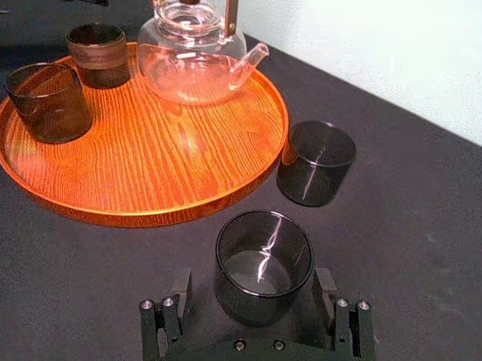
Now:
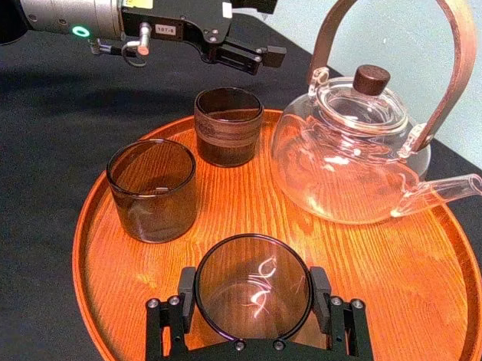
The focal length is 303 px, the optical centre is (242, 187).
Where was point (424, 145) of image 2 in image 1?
[231, 31]
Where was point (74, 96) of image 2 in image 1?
out of view
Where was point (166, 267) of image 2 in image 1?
[77, 153]
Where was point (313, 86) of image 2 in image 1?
[155, 9]
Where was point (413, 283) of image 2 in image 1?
[251, 127]
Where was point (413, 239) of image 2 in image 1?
[251, 105]
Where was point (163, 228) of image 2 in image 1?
[66, 128]
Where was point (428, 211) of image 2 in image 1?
[262, 88]
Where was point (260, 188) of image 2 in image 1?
[139, 97]
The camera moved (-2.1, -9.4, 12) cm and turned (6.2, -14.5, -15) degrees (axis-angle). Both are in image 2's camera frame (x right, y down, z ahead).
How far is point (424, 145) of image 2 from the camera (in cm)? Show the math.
In image 1: (231, 31)
Lens distortion: small
Without the rotation = (231, 31) rotated by (-6.2, 14.5, 15) degrees = (343, 77)
Disparity in x = 343 - 424 = -81 px
Pixels from centre = 343 - 242 = 101 px
Depth = (focal length · move right - pixels from centre · move ahead) / disparity = (303 · (-2.1) - 101 · 12) / (-81) = (-636.3 - 1212) / (-81) = -1848.3 / (-81) = 22.8 cm
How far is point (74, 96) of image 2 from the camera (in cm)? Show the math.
In image 1: out of view, so can't triangulate
Depth by eye ≈ 39.6 cm
